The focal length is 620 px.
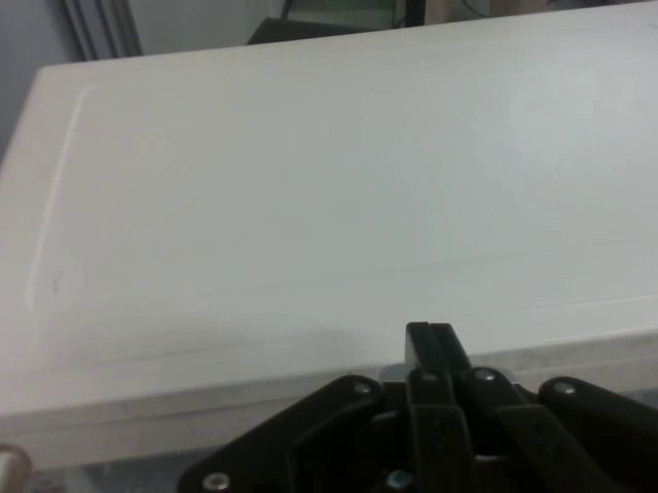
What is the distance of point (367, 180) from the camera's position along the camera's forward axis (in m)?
0.30

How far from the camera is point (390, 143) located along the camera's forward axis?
0.32m

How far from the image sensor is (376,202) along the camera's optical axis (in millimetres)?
286

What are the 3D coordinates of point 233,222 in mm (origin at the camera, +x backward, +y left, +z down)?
(-282, 43, -11)

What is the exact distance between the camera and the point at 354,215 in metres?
0.28

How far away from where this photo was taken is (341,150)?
317 mm

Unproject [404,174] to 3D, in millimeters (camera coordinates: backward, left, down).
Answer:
(-300, -36, -35)

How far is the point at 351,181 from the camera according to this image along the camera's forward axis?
298 millimetres

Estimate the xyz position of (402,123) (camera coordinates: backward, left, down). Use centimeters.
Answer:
(-33.2, -3.9, -6.5)

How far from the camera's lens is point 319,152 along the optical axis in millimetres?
317

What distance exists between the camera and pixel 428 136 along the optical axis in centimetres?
32.2

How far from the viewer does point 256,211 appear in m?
0.29
